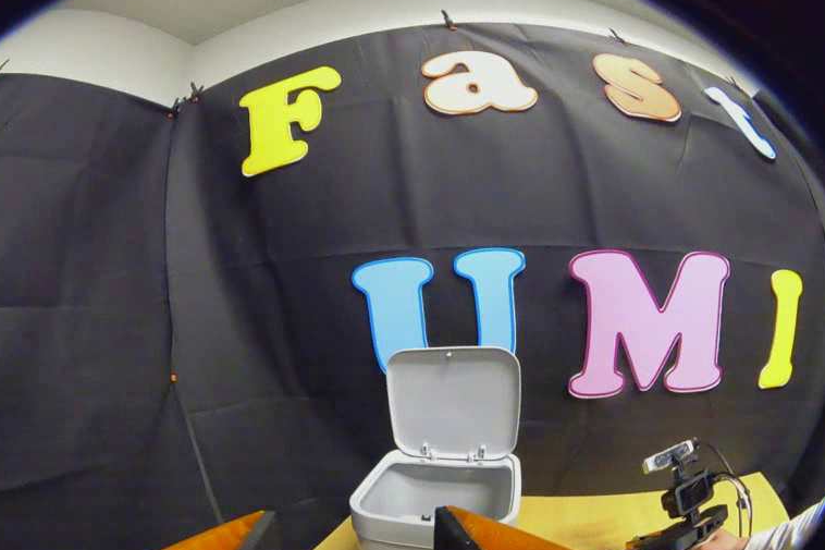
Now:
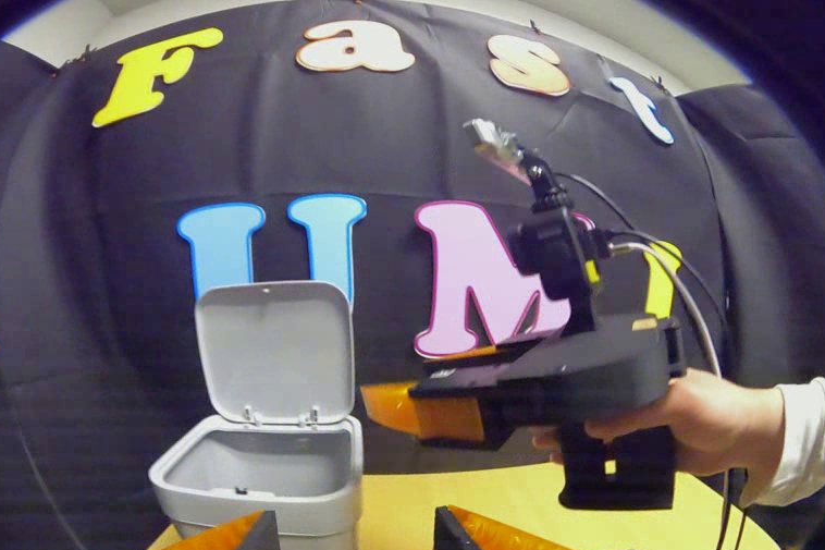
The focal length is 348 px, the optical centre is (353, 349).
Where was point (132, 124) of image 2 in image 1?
[284, 175]
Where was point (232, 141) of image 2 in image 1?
[389, 195]
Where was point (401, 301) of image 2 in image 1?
[559, 345]
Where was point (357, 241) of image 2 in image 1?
[518, 292]
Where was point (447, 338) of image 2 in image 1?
[598, 379]
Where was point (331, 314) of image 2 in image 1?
[502, 372]
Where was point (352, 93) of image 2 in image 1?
[489, 136]
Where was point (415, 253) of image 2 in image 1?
[570, 300]
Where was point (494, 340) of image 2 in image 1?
[639, 381]
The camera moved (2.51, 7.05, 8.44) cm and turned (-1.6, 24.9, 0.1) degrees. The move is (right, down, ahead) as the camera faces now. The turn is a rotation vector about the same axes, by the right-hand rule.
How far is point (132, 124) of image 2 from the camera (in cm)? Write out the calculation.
Match in image 1: (284, 175)
Lens distortion: too large to triangulate
Depth ≈ 47.8 cm
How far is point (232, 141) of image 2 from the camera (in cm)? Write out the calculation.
Match in image 1: (389, 195)
Lens distortion: too large to triangulate
Depth ≈ 51.0 cm
